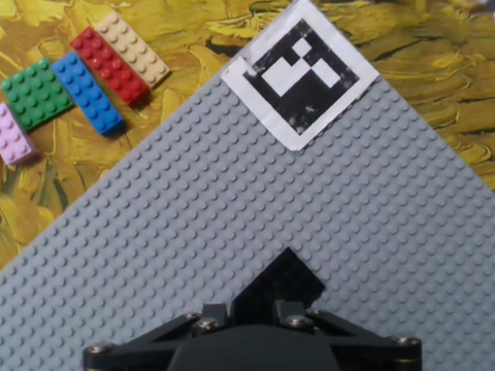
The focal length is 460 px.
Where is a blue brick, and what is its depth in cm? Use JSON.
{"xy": [85, 91], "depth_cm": 26.8}
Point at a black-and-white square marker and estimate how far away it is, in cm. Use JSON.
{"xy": [300, 73], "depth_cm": 28.1}
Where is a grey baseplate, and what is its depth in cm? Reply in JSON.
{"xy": [435, 269], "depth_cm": 27.8}
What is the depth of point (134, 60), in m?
0.276
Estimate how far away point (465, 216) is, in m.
0.280
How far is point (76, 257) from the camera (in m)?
0.270
